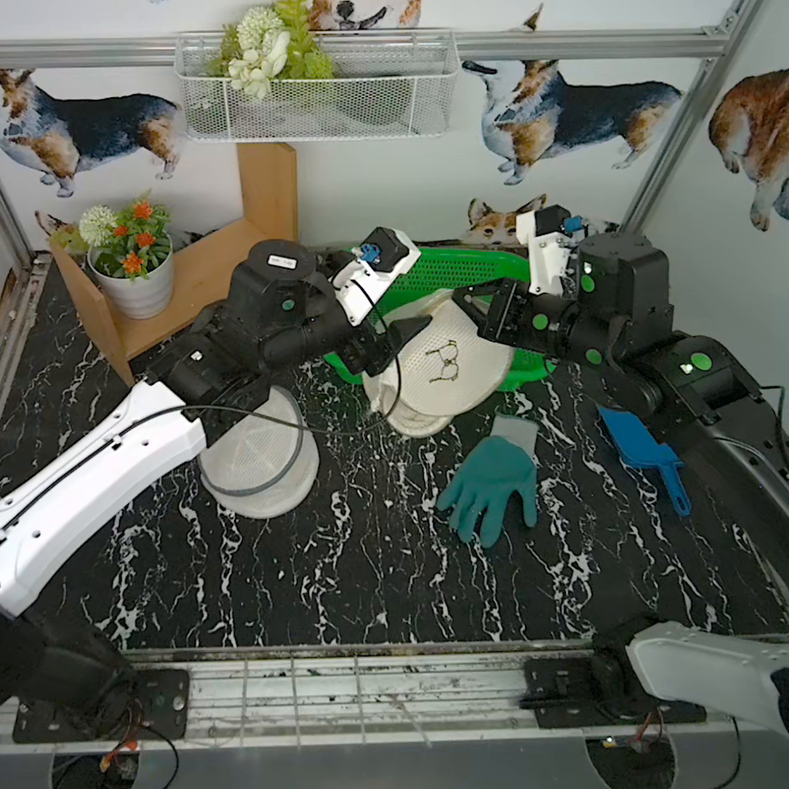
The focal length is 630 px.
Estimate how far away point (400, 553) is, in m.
0.870
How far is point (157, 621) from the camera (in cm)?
81.6
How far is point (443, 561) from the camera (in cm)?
86.7
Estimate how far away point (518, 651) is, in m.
0.803
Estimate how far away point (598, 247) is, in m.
0.539
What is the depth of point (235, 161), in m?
1.112
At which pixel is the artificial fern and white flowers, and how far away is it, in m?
(265, 46), 0.803 m
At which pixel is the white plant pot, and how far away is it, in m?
(147, 296), 0.991 m
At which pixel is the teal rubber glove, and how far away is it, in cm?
(501, 465), 95.2 cm
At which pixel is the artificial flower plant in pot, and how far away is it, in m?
(129, 249), 0.942 m
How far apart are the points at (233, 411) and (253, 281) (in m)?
0.108
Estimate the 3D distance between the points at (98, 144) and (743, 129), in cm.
102.6
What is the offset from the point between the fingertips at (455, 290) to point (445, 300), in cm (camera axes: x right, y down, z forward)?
-0.8, 1.1, 1.3
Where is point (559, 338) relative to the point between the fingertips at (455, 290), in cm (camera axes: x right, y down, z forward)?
7.0, 4.8, -11.9
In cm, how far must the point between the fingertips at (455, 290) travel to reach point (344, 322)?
18.3
